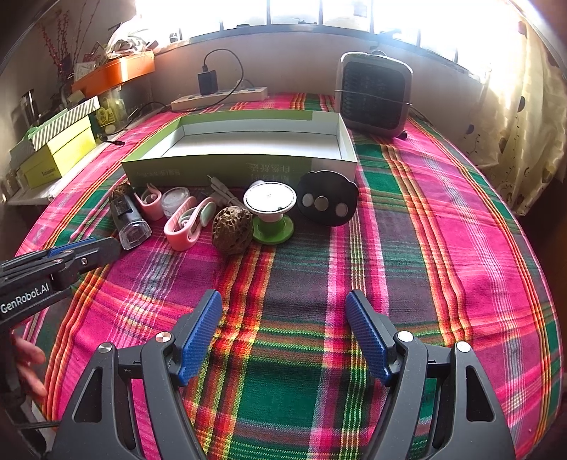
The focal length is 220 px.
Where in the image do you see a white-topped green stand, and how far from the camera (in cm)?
(270, 212), 13.0 cm

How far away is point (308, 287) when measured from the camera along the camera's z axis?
13.0 centimetres

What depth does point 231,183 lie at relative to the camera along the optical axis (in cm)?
19.1

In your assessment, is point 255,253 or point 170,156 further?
point 170,156

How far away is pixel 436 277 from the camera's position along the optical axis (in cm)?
12.9

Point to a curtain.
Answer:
[524, 124]

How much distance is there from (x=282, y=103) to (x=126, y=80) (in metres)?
0.440

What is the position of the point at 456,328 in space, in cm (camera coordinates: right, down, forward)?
(11.5, 6.0, 9.9)

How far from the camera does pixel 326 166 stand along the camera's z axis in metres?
0.167

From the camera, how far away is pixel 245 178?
0.186 meters

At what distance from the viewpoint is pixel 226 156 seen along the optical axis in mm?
171

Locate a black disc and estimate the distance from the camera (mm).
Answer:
(327, 203), 152 mm

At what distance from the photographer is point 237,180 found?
0.188 metres

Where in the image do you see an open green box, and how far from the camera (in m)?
(247,141), 0.268 m

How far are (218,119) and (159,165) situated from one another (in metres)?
0.145

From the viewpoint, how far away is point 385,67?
0.213m

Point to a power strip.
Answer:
(220,97)

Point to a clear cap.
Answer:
[135, 234]

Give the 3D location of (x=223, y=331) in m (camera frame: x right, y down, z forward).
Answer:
(-0.033, 0.053, 0.112)

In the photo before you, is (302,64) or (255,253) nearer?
(255,253)

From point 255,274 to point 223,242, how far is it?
1.12 inches

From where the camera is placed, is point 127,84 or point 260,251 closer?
point 260,251

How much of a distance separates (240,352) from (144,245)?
0.386ft
